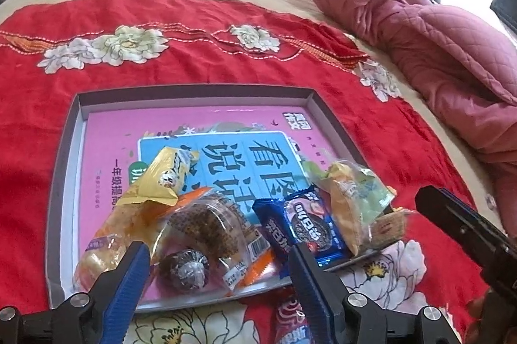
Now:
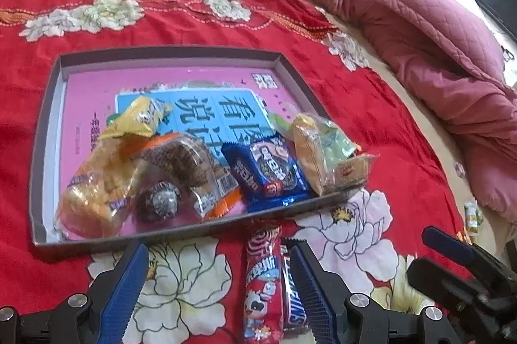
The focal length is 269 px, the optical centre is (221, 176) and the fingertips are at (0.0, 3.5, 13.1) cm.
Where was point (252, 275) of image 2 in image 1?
out of view
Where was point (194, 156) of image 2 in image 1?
[223, 223]
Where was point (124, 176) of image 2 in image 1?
[147, 240]
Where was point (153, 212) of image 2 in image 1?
[179, 282]
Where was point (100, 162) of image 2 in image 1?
[121, 225]
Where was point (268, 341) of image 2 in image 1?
out of view
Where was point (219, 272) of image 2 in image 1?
[247, 339]
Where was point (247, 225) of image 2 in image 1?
[278, 290]
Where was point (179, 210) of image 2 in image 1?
[206, 281]
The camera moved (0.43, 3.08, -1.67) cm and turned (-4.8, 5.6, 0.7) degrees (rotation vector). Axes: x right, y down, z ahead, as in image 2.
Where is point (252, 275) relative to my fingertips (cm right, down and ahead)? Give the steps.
Same point in image 1: out of view, so can't triangulate
Depth by eye ≈ 18.5 cm
Right of the camera ≈ 2.2 cm
Down from the camera ≈ 7.2 cm
Offset = (right, down, depth) - fingertips = (2.2, 7.2, 18.5) - (0.0, 3.5, 13.1) = (2.2, 3.7, 5.4) cm
Between the fingers? no
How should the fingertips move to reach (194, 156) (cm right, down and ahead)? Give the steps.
Same point in image 1: (223, 223)
Lens distortion: small
Corrected for the turn = (223, 223) rotated by (4.8, -5.6, -0.7) degrees = (197, 200)
Parallax in y = 200 - 156 = 44 px
Pixels from centre = 200 - 176 = 24 px
Depth = (focal length · move down - pixels from centre · move ahead) / parallax = (269 · 3.08 - 24 · (-1.67)) / 44 = (828.52 - (-40.08)) / 44 = 868.6 / 44 = 19.7 cm
Right of the camera = (x - centre x) · depth / focal length = (194 - 221) · 19.7 / 269 = -2.0 cm
Down from the camera = (y - centre y) · depth / focal length = (156 - 176) · 19.7 / 269 = -1.5 cm
Offset = (right, down, depth) - fingertips = (-2.0, -1.5, 19.7) - (0.0, 3.5, 13.1) = (-2.0, -5.0, 6.6) cm
Between the fingers? no
